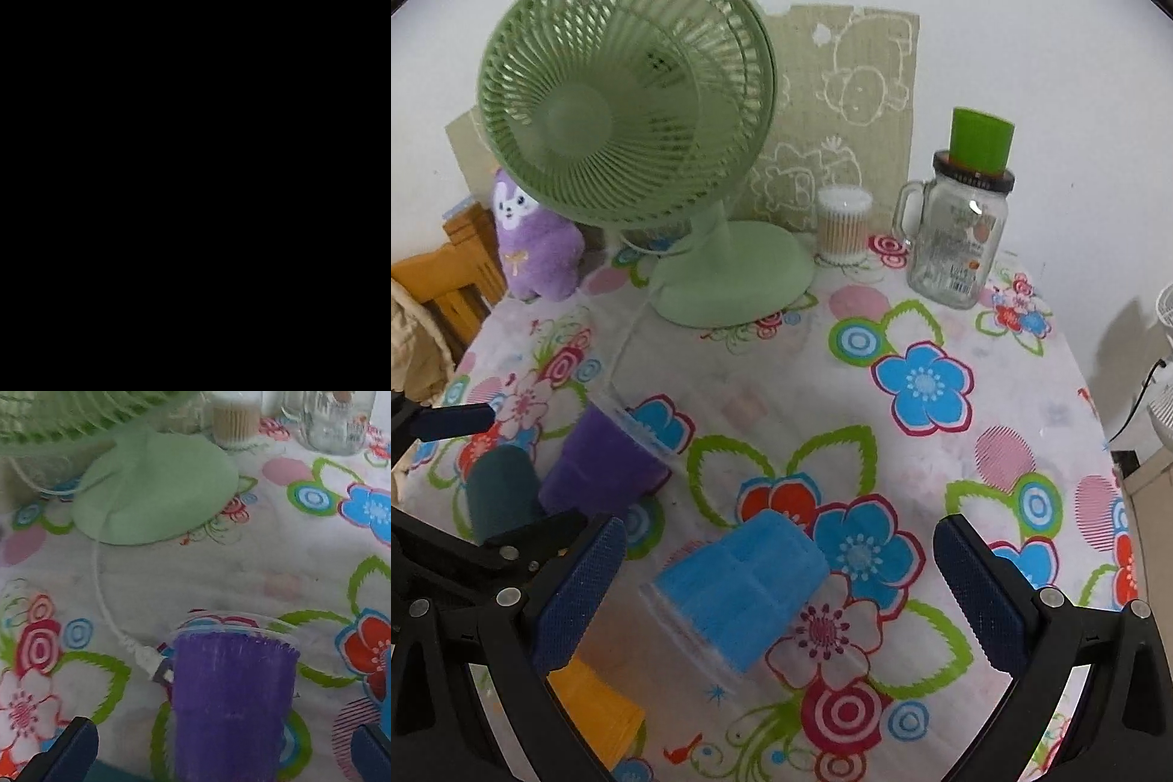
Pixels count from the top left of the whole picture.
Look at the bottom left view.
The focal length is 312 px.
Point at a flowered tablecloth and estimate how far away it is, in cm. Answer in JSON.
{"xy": [271, 562], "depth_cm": 24.1}
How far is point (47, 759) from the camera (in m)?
0.081
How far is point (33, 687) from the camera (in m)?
0.201
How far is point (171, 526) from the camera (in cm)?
25.7
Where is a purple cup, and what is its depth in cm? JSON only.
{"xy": [233, 708], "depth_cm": 13.3}
